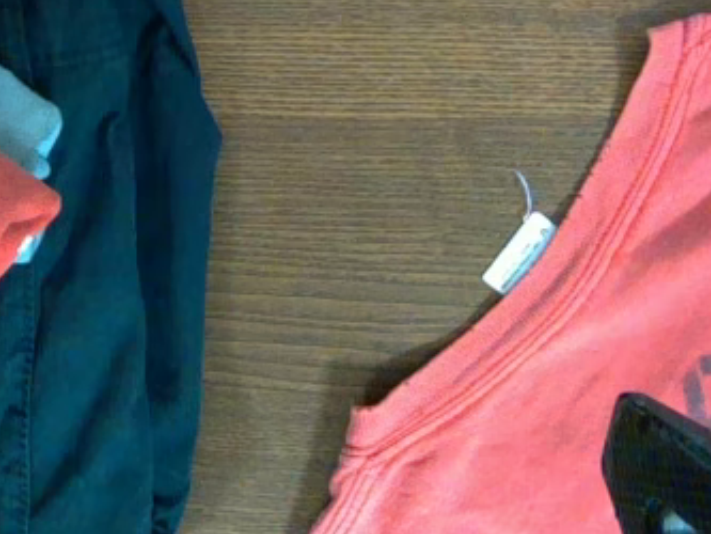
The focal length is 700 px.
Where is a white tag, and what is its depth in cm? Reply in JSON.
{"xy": [526, 244], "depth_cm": 26.2}
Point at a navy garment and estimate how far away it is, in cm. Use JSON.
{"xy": [75, 362], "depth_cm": 23.2}
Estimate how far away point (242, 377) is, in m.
0.266
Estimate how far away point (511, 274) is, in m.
0.261
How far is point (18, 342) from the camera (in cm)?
23.0
